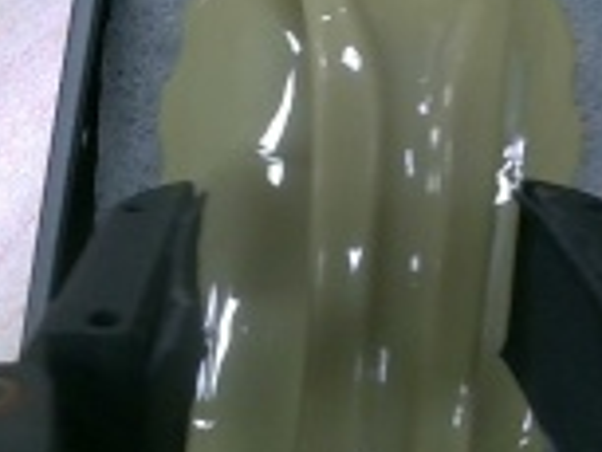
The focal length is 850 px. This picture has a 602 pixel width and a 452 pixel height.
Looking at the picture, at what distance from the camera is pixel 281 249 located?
94mm

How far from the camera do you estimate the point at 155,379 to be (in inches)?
2.92

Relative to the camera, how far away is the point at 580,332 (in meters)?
0.081

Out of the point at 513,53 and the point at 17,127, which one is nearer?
the point at 513,53

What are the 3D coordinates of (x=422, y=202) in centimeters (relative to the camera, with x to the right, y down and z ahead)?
(1.3, -0.3, 9.2)

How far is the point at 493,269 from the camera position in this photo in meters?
0.097

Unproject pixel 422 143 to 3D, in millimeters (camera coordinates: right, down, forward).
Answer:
(13, -9, 91)

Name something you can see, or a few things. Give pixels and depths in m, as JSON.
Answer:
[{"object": "sponge", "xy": [360, 257], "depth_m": 0.092}]

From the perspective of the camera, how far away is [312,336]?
0.094 metres

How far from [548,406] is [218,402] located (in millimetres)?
37

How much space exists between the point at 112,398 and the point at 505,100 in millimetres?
53

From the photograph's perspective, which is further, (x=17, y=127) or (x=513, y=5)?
(x=17, y=127)

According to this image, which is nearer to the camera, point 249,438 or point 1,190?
point 249,438

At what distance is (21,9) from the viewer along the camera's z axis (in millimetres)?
147

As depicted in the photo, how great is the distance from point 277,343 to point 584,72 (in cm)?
6.4

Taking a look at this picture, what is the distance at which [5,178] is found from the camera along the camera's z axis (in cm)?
15.1

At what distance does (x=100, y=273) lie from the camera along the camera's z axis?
8.0cm

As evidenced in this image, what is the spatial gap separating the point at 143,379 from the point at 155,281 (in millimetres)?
11
